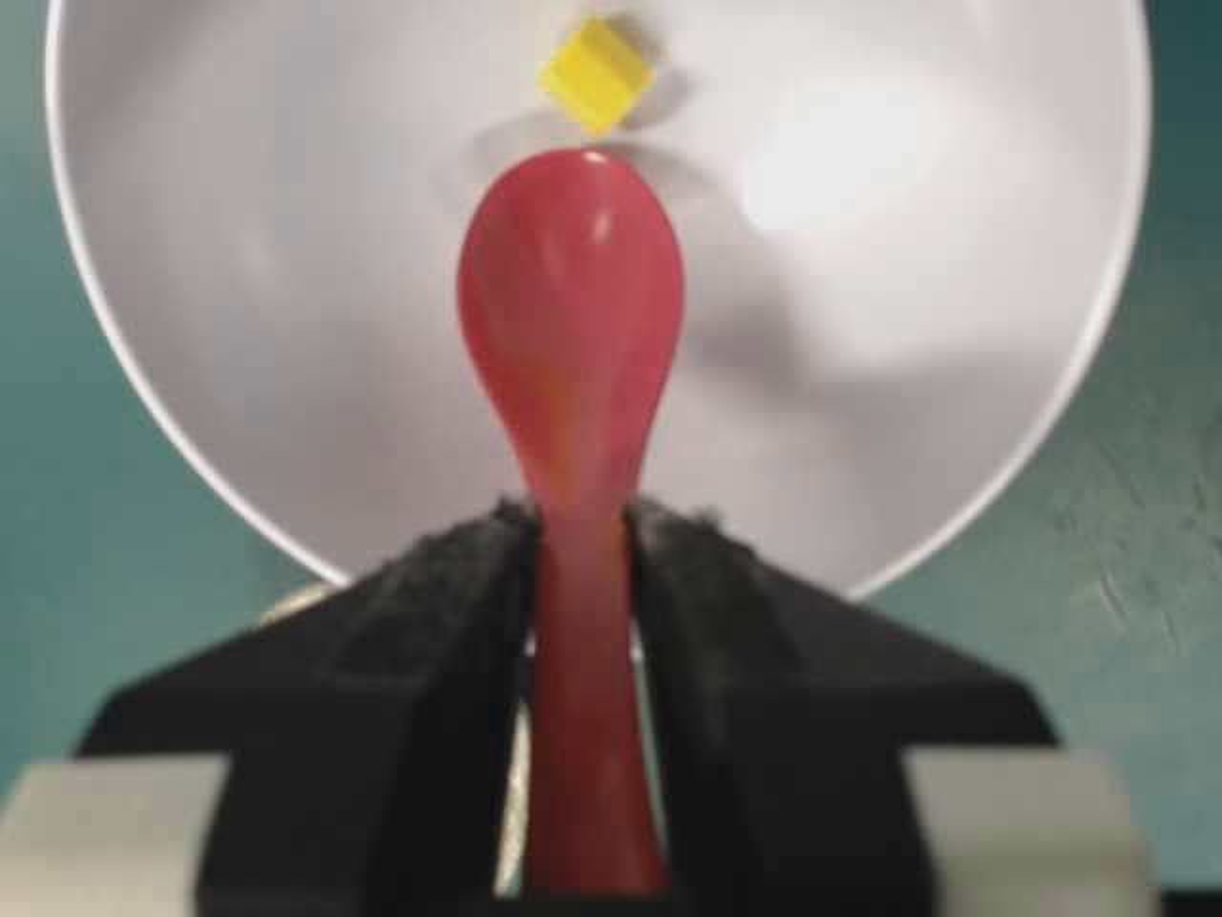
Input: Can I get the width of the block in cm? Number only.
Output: 1.6
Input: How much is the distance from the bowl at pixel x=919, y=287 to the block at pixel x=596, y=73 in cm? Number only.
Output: 6.9
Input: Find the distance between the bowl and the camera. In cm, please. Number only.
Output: 21.4
